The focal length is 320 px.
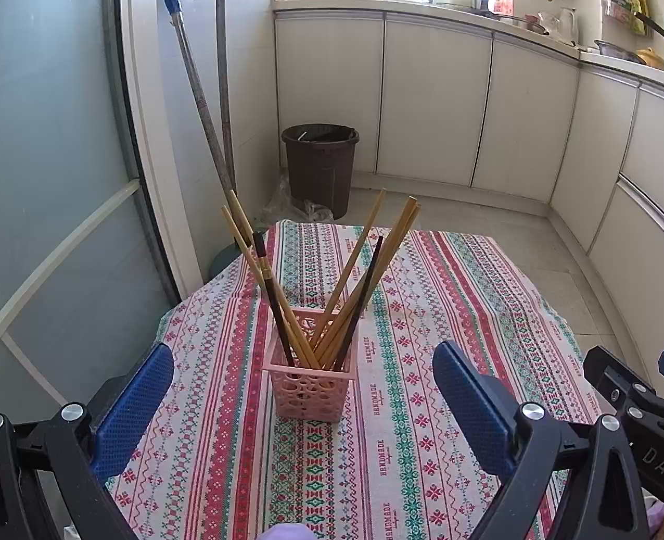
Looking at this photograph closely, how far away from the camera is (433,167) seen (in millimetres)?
1206

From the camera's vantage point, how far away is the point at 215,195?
74.8 centimetres

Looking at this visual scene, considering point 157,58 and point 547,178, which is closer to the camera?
point 157,58

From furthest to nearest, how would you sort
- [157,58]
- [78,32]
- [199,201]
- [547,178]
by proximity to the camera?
1. [547,178]
2. [199,201]
3. [157,58]
4. [78,32]

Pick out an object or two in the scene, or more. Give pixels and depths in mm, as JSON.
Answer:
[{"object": "dark bin", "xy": [319, 166], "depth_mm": 984}, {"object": "patterned tablecloth", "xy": [409, 385], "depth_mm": 359}, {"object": "pink lattice utensil holder", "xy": [309, 382], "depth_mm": 265}]

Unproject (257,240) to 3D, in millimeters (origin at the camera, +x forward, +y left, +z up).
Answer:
(261, 61, 24)

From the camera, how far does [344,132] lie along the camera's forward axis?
1.100 meters

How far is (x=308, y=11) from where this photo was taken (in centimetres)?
87.8

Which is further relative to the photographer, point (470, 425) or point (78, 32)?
point (78, 32)

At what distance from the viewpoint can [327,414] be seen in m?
0.306

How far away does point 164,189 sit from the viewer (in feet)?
1.315

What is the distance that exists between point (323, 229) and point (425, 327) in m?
0.276

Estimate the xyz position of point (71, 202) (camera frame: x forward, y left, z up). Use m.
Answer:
(0.243, 0.266, 0.067)

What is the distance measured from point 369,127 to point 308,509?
3.922ft

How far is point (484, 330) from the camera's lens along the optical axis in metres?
0.418

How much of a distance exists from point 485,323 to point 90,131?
22.09 inches

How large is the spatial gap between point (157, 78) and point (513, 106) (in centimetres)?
119.4

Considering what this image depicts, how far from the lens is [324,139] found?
1129 mm
